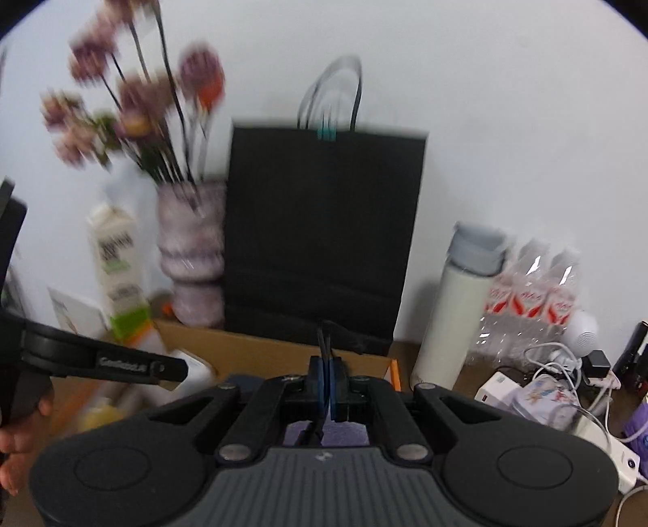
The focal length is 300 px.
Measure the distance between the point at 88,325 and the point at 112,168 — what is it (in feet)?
1.893

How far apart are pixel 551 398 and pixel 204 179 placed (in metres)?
0.552

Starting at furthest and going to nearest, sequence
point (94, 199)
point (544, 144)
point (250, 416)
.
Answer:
point (94, 199)
point (544, 144)
point (250, 416)

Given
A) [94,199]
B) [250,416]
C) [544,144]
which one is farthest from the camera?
[94,199]

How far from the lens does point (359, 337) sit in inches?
15.71

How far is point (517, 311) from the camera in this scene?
1.277 feet

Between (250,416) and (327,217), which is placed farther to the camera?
(327,217)

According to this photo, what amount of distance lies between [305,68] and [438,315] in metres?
0.395

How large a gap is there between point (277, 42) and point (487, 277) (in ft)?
1.472

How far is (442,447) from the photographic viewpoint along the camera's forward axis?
0.210 feet

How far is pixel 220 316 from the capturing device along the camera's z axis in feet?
1.622

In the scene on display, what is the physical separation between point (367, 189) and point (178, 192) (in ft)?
0.832

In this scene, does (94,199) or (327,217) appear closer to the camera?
(327,217)

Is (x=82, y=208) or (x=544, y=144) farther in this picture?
(x=82, y=208)

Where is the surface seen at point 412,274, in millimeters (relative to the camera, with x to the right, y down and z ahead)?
(137, -27, 463)

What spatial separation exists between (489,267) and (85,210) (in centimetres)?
88.7

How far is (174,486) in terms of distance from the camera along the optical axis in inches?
1.63

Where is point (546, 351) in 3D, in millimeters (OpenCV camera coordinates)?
(377, 102, 405)

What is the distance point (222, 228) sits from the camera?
1.390 feet

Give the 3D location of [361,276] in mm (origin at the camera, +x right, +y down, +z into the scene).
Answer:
(44, -19, 365)

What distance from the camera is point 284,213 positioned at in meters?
0.363

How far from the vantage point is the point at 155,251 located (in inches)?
22.66

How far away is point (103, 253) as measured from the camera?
347 mm
